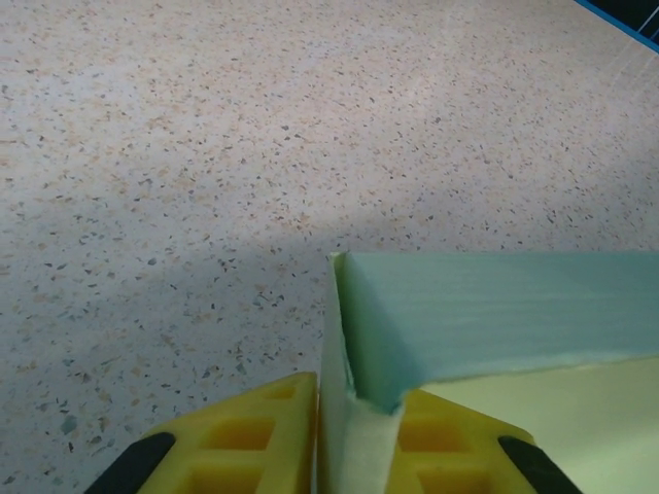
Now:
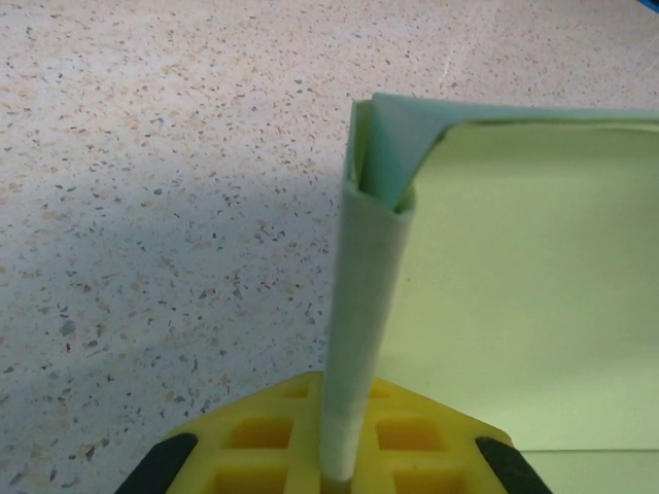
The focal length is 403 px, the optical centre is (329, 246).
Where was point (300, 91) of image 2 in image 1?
[287, 138]
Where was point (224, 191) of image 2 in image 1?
[220, 256]
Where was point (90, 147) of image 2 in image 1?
[78, 217]
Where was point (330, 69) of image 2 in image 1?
[315, 111]
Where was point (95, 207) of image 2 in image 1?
[88, 284]
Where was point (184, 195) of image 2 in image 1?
[179, 263]
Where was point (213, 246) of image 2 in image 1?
[213, 318]
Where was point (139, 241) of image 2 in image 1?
[137, 319]
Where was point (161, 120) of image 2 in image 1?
[149, 181]
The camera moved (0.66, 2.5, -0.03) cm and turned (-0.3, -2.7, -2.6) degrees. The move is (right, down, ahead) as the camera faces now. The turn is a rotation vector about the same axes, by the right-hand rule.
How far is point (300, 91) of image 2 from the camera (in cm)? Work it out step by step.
Match in image 1: (287, 138)
Lens distortion: small
With the camera's turn undone = (287, 138) rotated by (0.3, 2.7, 2.6) degrees = (311, 135)
Shift in y = 135 - 91 = 44 px
Pixels from centre = 135 - 246 = -111 px
Depth = (focal length · move down - pixels from centre · move ahead) / shift = (403 · 2.5 - (-111) · (-0.03)) / 44 = (1007.5 - 3.33) / 44 = 1004.17 / 44 = 22.8 cm
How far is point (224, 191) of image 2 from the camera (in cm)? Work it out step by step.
Match in image 1: (220, 256)
Lens distortion: small
With the camera's turn undone = (220, 256) rotated by (0.3, 2.7, 2.6) degrees = (240, 249)
Shift in y = 249 - 191 = 58 px
Pixels from centre = 249 - 246 = 3 px
Depth = (focal length · move down - pixels from centre · move ahead) / shift = (403 · 2.5 - 3 · (-0.03)) / 58 = (1007.5 - (-0.09)) / 58 = 1007.59 / 58 = 17.4 cm
